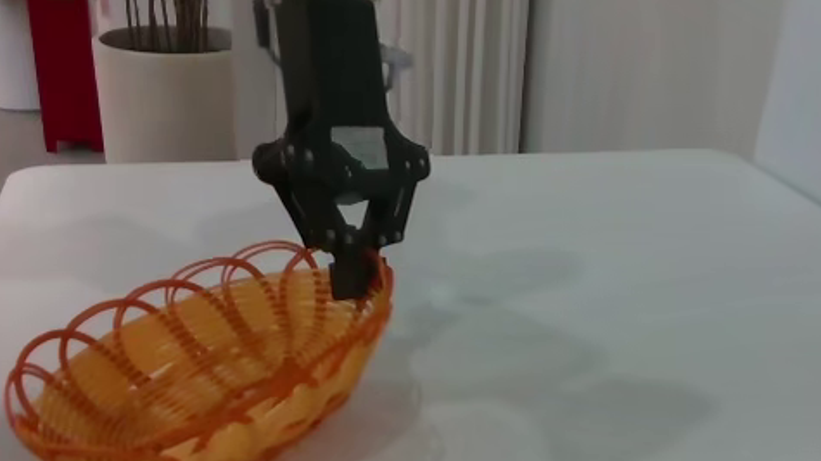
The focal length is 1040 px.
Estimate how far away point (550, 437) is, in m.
0.474
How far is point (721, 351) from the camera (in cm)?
56.0
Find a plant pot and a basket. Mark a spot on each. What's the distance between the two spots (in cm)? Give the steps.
Plant pot: pixel (2, 26), depth ≈ 344.3 cm
Basket: pixel (223, 358), depth ≈ 50.2 cm
Gap in the image plane ≈ 169.1 cm
Depth gap = 344.3 - 50.2 = 294.1 cm
Total distance = √(gap in the image plane² + depth gap²) = √(169.1² + 294.1²) = 339.2 cm
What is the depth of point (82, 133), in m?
3.346
